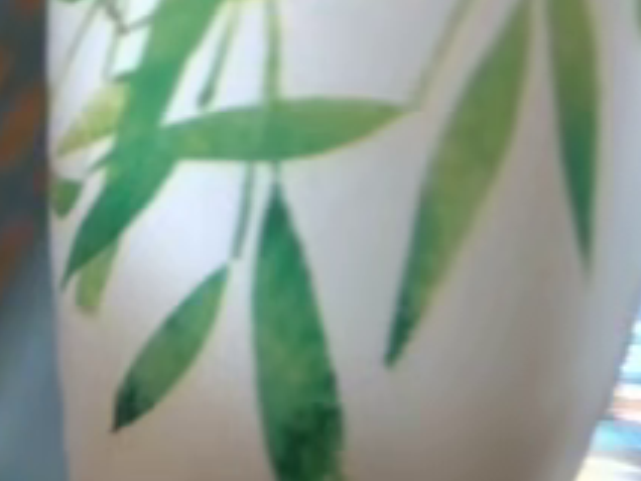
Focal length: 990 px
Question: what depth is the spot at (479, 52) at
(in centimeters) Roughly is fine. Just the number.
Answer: 5

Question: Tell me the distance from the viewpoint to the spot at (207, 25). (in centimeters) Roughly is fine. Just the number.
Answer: 6

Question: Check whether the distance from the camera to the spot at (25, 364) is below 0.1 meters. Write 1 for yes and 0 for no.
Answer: 0

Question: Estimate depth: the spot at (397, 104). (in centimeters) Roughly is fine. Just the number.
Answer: 5

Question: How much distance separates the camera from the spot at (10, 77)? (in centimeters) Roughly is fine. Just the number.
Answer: 23

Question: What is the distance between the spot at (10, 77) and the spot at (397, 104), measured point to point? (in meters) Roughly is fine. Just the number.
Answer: 0.20

